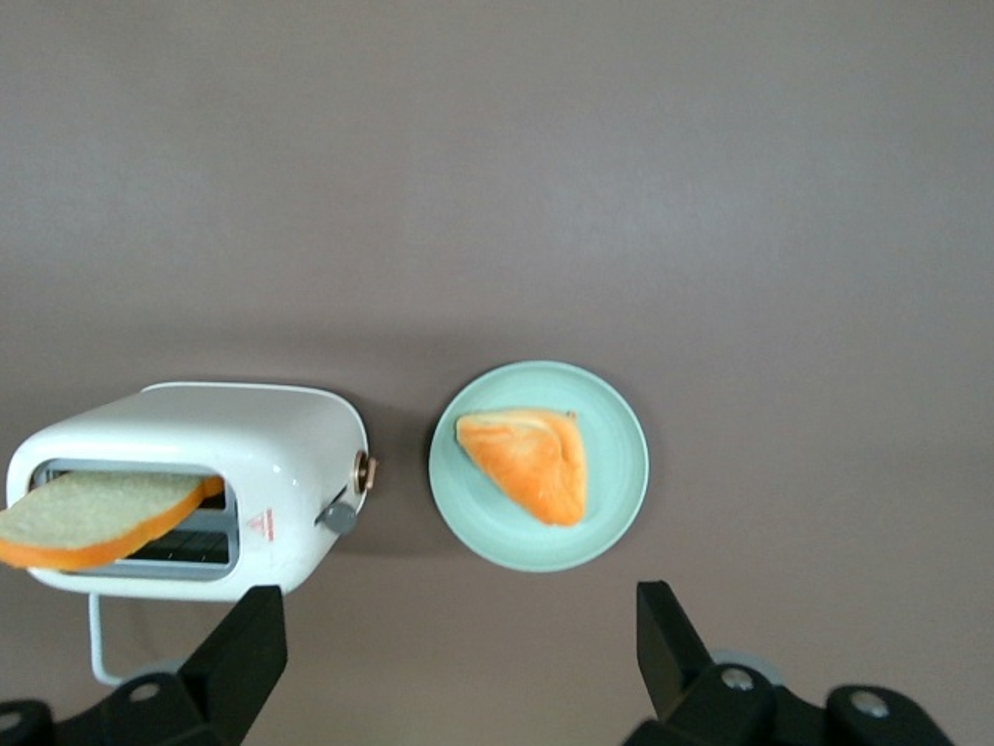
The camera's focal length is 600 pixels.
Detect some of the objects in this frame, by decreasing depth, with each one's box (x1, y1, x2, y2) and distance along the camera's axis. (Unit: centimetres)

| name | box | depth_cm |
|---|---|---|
| light green plate | [429, 361, 649, 572] | 57.3 |
| bread slice | [457, 409, 587, 527] | 52.1 |
| white toaster | [6, 382, 376, 601] | 41.9 |
| bread slice | [0, 471, 224, 570] | 37.7 |

